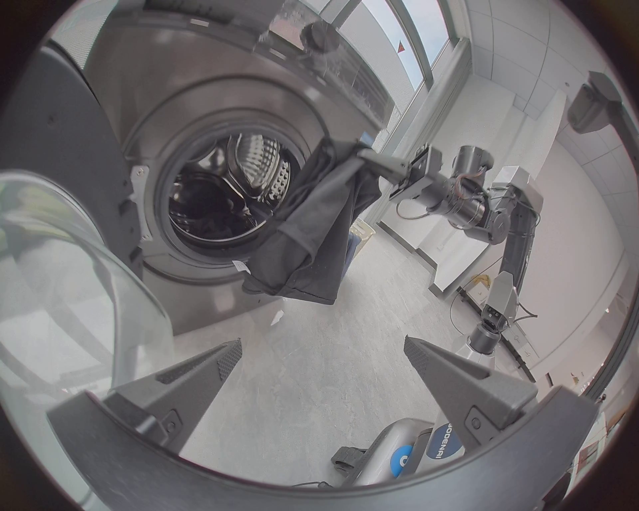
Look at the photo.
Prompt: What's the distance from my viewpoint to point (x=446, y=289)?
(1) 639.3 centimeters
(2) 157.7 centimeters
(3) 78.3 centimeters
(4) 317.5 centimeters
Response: 2

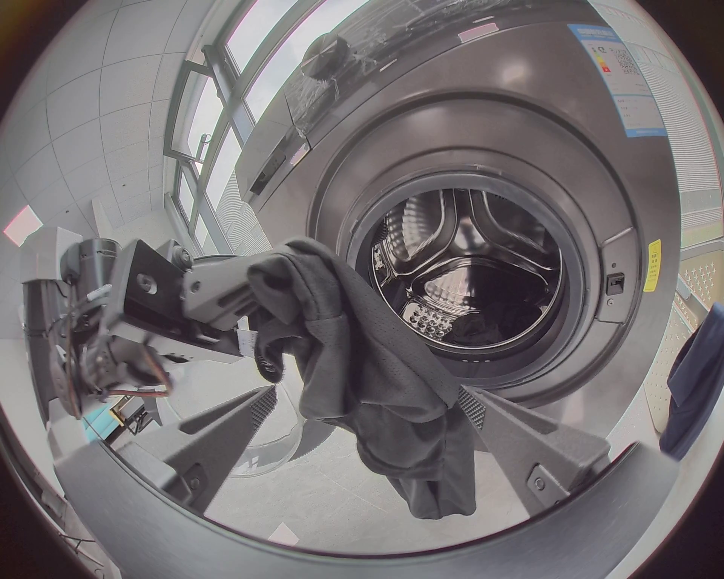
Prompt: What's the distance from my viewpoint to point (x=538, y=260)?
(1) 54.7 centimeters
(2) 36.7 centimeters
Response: 2

